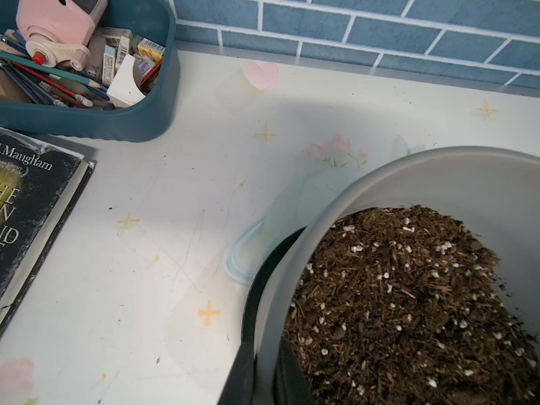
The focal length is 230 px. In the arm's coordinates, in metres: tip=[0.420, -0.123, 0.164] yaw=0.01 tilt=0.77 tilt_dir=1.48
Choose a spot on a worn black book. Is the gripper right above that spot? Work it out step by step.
Worn black book: pixel (16, 179)
Spot straight below the gripper: (264, 345)
Gap right in the picture ≈ -0.257 m
Gap up in the picture ≈ 0.132 m
Picture right, in the arm's axes = (cos(yaw), sin(yaw)) = (cos(0.01), sin(0.01)) = (1.000, 0.010)
Picture up, in the arm's axes = (-sin(yaw), cos(yaw)) = (-0.010, 1.000)
Move = gap right × picture right + gap up × picture up = -0.257 × (1.000, 0.010) + 0.132 × (-0.010, 1.000) = (-0.258, 0.129) m
Target = tip + move = (0.420, -0.123) + (-0.258, 0.129) = (0.162, 0.006) m
Distance to move = √((-0.258)² + 0.129²) = 0.288 m
Lined up (within 0.02 m)? 0.288 ≥ 0.02, so no
